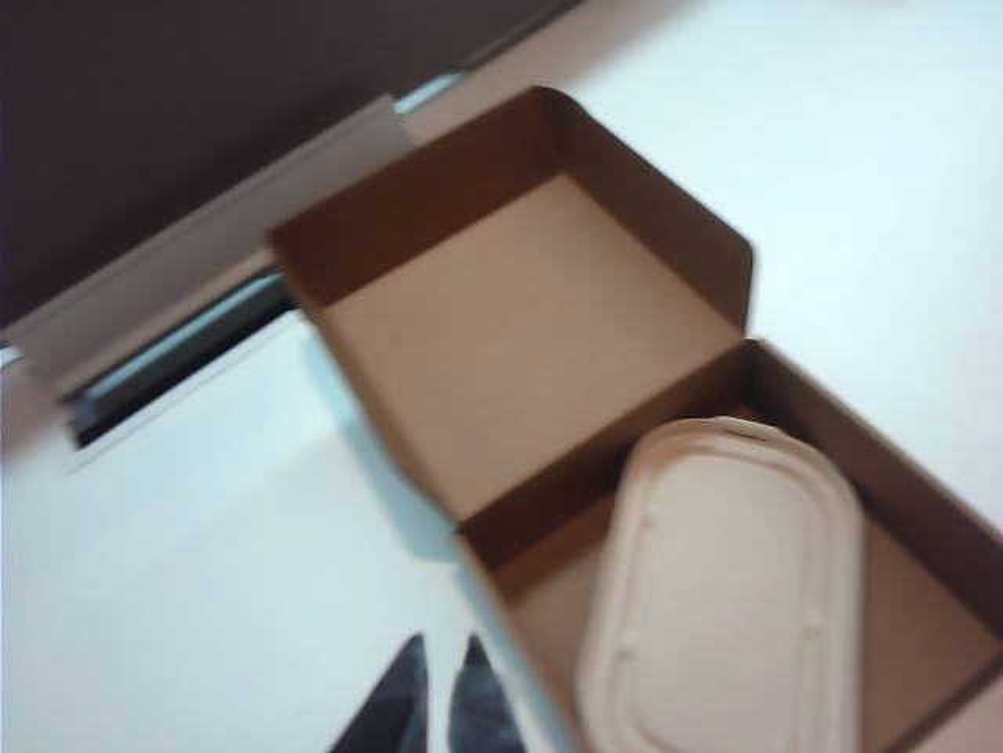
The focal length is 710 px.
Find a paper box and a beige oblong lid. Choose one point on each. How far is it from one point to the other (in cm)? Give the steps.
Paper box: at (925, 505), depth ≈ 34.4 cm
Beige oblong lid: at (729, 596), depth ≈ 36.2 cm
Gap in the image plane ≈ 10.1 cm
Depth gap = 36.2 - 34.4 = 1.8 cm
Straight-line distance = √(gap in the image plane² + depth gap²) = √(10.1² + 1.8²) = 10.3 cm
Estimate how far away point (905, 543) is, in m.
0.374
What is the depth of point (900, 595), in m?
0.361
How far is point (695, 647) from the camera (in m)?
0.351
